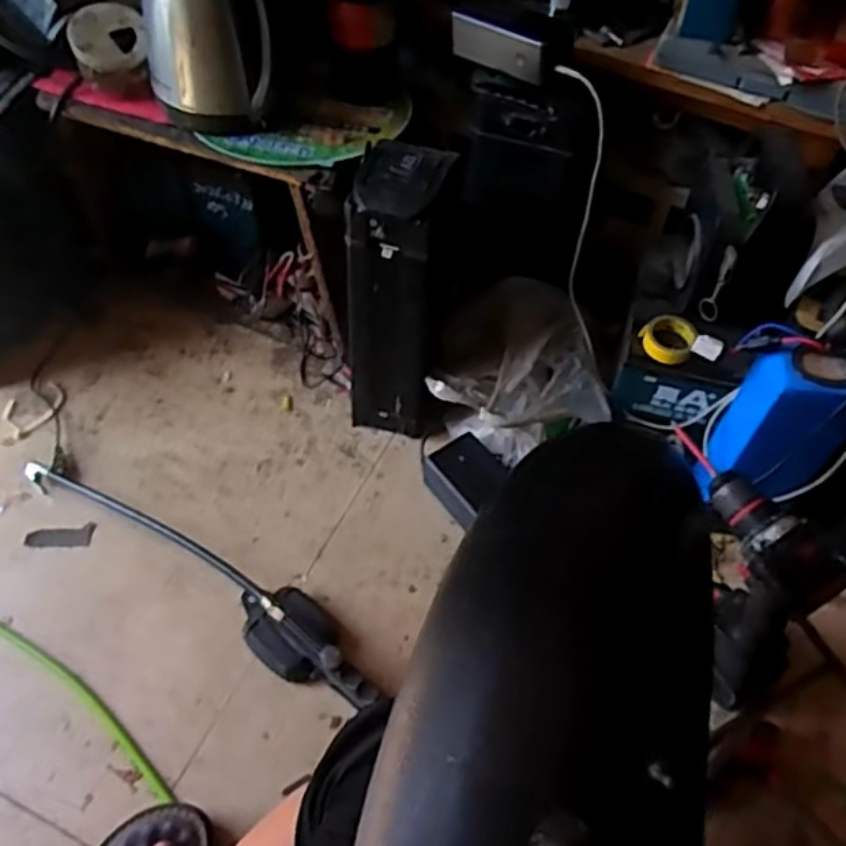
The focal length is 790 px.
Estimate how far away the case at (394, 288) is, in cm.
90.4
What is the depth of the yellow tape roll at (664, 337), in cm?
86.5
